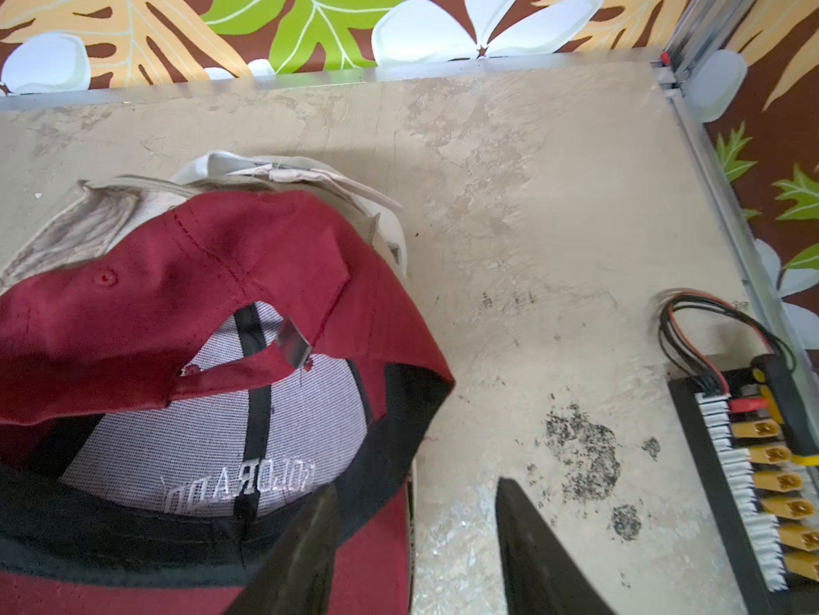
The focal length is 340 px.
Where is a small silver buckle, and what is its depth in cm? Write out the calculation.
Position in the image: (296, 340)
Edge pixels: (279, 329), (307, 362)
Size in pixels = √((307 - 279)² + (362 - 329)²) = 43 px
Actual size ≈ 2.0 cm
Depth = focal length × actual size / size in pixels = 340 × 2.0 / 43 = 15.8 cm
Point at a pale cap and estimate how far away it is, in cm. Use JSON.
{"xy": [85, 233], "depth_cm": 16.0}
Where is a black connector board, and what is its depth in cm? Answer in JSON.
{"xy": [766, 480], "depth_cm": 20.9}
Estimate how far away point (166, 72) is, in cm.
36.0
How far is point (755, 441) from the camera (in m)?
0.221
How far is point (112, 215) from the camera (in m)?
0.162
